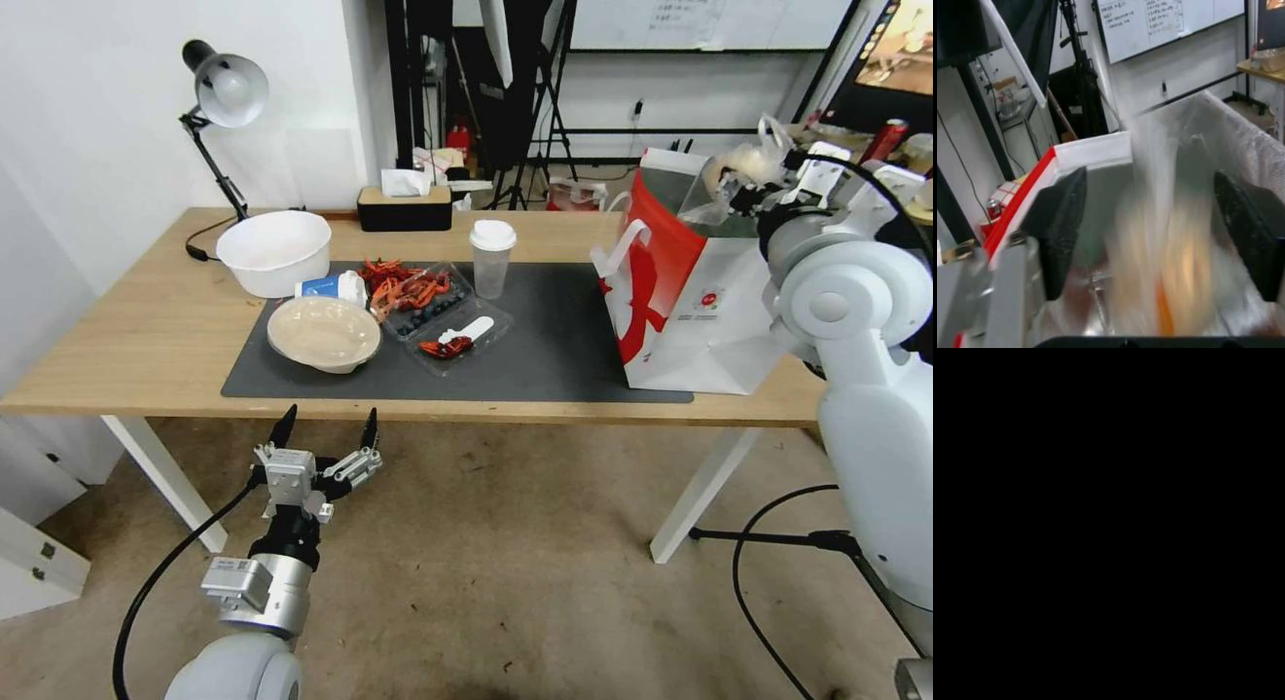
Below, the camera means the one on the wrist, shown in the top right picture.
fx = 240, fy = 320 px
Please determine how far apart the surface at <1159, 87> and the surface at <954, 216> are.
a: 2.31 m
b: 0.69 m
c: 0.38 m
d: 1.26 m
a
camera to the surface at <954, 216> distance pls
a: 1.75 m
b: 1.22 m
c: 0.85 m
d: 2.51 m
c
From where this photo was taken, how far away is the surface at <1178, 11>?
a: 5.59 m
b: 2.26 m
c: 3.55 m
b
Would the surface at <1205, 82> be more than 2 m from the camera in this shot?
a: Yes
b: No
a
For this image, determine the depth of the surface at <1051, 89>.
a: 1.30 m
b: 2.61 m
b
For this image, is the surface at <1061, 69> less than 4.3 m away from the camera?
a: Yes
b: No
a
